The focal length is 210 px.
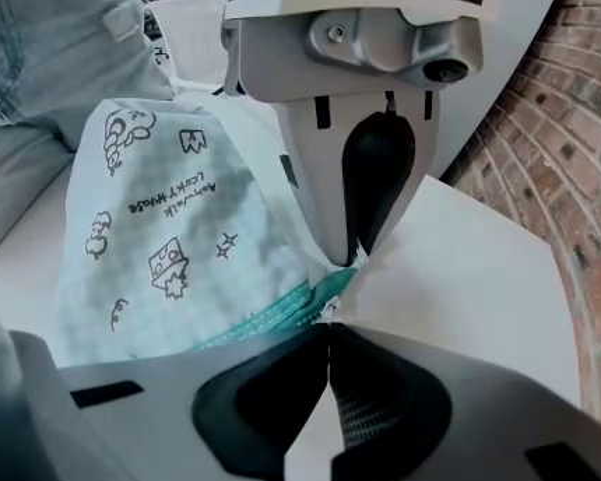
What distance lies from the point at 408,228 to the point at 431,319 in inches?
3.18

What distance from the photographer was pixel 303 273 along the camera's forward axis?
0.389 ft

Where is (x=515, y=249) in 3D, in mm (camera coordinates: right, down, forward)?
(255, 17, 178)

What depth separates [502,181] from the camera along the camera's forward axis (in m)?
0.345

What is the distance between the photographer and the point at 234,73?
9.6 centimetres

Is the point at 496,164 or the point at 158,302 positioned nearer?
the point at 158,302

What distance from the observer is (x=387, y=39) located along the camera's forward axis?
2.34 inches

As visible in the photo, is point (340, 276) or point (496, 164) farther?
point (496, 164)

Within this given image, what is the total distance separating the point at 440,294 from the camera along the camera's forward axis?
0.141 m

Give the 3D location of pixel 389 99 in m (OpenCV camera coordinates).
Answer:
(0.047, -0.076, 0.093)

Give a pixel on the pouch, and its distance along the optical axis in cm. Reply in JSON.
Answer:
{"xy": [158, 230], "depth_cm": 10.8}

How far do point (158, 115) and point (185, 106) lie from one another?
0.126 ft

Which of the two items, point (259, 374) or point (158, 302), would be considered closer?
point (259, 374)

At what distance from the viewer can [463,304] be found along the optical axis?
13.8cm

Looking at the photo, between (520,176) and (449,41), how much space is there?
18.32 inches

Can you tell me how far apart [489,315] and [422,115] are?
16.9 cm

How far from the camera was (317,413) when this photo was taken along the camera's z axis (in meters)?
0.096

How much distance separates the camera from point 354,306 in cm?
13.1
